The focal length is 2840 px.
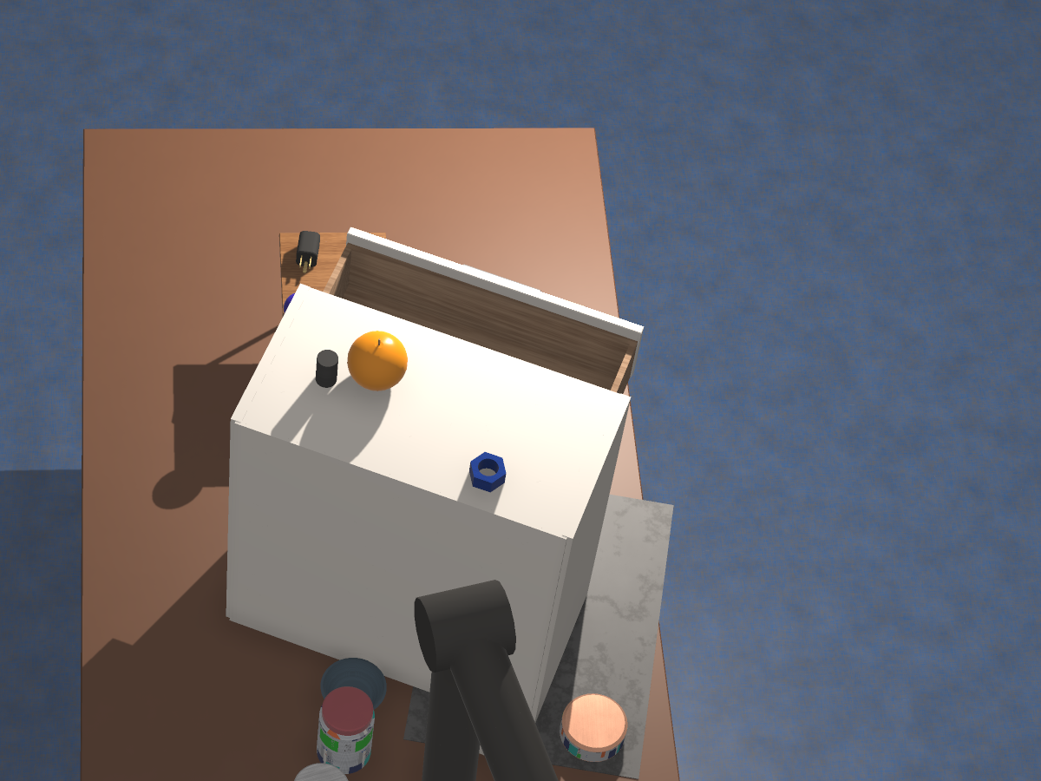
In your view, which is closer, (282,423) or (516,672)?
(282,423)

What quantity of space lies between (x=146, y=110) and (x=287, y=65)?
11.56 inches

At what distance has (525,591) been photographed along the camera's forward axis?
340.9 centimetres

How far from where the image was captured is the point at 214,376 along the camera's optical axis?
12.908 feet

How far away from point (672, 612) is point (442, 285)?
142.9 cm

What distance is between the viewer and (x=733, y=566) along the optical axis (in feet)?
16.057

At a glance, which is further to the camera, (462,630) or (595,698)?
(595,698)

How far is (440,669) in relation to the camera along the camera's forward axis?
3012 millimetres

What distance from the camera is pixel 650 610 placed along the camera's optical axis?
3.781m

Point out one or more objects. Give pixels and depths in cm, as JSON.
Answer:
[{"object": "jar", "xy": [345, 729], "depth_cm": 350.5}, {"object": "can", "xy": [593, 727], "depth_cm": 363.0}]

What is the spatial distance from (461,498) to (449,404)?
13.4cm

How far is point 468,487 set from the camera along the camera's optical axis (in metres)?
3.321

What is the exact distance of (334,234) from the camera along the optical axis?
386.2 centimetres

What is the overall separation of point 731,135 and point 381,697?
82.97 inches

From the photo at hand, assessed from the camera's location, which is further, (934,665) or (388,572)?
(934,665)

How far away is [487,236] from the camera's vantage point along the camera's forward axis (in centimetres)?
412.4

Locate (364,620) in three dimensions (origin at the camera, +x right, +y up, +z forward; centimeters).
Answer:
(-19.7, -29.2, 359.3)

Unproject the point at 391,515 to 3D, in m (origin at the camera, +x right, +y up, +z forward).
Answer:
(-0.154, -0.149, 3.381)
